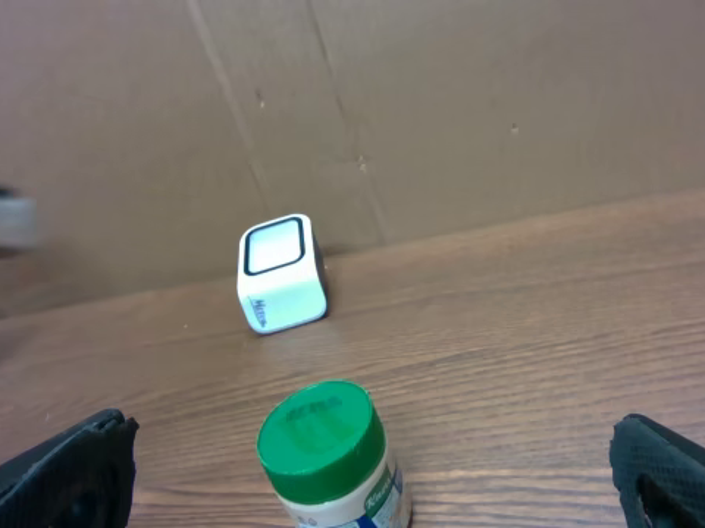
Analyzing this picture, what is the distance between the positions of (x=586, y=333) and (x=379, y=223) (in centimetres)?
33.7

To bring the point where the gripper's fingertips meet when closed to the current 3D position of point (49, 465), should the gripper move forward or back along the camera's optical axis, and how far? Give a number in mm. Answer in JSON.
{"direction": "back", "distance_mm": 20}

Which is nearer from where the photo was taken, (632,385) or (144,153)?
(632,385)

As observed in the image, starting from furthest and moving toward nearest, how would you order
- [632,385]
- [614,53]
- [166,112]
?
1. [166,112]
2. [614,53]
3. [632,385]

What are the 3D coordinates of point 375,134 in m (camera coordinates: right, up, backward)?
(0.030, 0.162, -0.593)

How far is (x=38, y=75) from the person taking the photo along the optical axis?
2.175 ft

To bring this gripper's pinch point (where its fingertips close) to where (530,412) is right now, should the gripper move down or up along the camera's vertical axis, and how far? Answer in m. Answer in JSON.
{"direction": "down", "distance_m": 0.069}

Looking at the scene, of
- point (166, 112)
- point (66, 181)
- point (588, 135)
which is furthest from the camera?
point (66, 181)

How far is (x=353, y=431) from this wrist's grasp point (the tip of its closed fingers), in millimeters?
158

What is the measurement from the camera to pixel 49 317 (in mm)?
834

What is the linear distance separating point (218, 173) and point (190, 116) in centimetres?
8.1

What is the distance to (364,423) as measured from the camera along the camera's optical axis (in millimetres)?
246

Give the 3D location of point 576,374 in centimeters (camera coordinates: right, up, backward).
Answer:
(16.4, -8.1, -33.7)

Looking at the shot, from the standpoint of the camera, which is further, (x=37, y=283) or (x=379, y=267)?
(x=37, y=283)

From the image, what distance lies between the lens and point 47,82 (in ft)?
2.182

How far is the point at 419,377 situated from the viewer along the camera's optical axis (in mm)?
392

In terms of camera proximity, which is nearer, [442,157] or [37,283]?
[442,157]

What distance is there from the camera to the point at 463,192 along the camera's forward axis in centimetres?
60.3

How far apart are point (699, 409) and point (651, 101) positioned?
37.1 centimetres

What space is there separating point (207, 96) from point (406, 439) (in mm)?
496

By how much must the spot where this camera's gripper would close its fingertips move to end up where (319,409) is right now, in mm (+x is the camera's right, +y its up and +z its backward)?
(-24, -47, -173)

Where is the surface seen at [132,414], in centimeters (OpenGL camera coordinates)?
(-21.4, -14.7, -48.0)

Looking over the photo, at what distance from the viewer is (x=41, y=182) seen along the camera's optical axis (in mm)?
748

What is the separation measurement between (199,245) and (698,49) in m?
0.682

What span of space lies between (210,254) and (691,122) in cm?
65.6

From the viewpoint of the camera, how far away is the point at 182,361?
54.6 centimetres

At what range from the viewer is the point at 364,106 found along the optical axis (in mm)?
580
